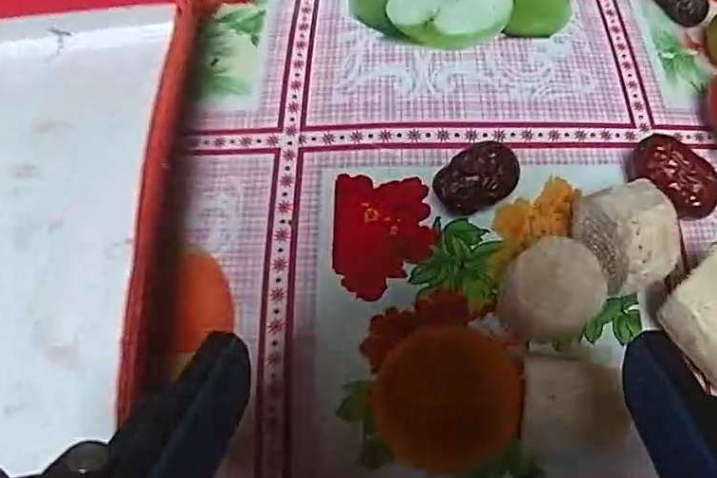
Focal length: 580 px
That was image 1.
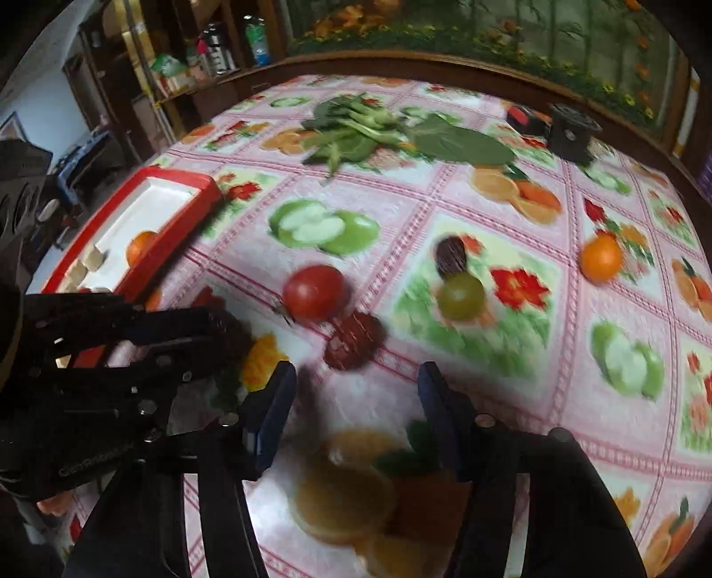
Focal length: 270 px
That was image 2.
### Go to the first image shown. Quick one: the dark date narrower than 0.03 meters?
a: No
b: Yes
b

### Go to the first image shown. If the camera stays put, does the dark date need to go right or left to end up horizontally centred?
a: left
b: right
a

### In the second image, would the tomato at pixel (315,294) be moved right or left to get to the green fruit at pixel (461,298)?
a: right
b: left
a

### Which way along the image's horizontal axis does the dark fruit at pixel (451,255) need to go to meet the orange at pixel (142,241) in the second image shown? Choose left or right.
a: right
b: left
b

